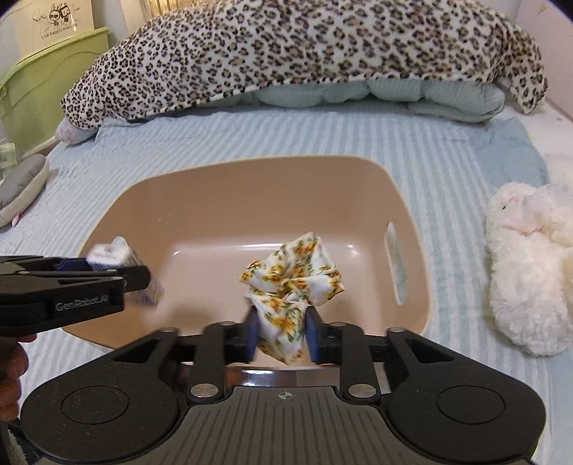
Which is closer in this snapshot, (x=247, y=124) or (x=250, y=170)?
(x=250, y=170)

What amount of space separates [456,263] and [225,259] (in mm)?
289

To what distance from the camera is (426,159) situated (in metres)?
0.42

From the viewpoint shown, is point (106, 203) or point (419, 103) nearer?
point (106, 203)

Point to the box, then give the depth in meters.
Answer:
[107, 254], 0.177 meters

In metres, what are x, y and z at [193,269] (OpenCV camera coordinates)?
(-0.118, 0.024, 0.330)

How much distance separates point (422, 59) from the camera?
1.387 feet

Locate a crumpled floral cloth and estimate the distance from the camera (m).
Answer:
[294, 274], 0.150 m

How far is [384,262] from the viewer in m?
0.24

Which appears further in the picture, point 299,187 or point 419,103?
point 419,103

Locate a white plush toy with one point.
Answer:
(526, 268)

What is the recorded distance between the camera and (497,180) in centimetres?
38.3

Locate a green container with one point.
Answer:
[43, 79]

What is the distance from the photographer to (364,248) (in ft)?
0.99

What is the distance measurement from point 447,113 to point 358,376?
0.74 m

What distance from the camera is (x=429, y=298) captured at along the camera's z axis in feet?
0.45

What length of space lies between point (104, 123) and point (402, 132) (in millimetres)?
904

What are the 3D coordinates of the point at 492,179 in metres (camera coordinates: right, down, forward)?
(0.398, -0.139, 0.385)

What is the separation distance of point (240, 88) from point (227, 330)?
67.6cm

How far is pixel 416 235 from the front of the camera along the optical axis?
0.17 metres

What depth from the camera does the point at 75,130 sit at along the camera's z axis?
0.69 meters
